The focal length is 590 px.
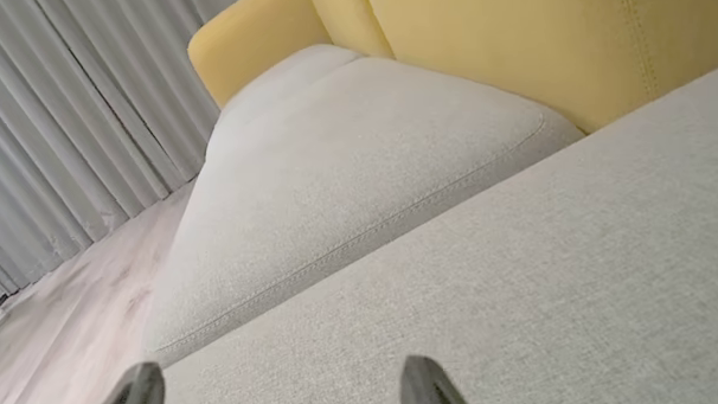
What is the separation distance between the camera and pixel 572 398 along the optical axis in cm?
22.8

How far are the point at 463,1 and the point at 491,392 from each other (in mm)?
734

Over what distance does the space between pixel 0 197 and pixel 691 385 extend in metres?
4.177

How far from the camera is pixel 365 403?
27.6 cm

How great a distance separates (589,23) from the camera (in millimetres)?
607

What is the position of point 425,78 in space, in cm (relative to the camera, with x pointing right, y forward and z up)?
(9.8, 98.6, 18.3)

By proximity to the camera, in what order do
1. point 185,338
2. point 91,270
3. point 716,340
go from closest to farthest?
point 716,340 < point 185,338 < point 91,270

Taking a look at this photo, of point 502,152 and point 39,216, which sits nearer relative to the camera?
point 502,152

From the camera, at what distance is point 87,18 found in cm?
347.7

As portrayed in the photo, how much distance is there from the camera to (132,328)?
1824mm

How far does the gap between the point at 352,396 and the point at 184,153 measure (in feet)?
12.001

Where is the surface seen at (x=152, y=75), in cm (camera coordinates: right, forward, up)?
(-124.5, 361.2, 75.9)

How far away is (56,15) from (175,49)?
2.296 ft

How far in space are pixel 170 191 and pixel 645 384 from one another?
3.807 m

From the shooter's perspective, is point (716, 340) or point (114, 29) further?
point (114, 29)

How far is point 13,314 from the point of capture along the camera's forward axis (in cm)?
312.0

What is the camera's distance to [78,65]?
3519 millimetres

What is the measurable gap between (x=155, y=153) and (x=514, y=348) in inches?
146.71

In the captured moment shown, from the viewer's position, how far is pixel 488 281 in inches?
12.91

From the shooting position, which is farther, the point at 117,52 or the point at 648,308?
the point at 117,52

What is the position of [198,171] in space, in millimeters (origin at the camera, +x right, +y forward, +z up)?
(-1026, 3770, 202)

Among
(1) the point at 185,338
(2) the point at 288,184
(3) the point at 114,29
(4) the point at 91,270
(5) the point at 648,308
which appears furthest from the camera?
(3) the point at 114,29

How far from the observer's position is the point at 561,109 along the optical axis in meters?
0.713
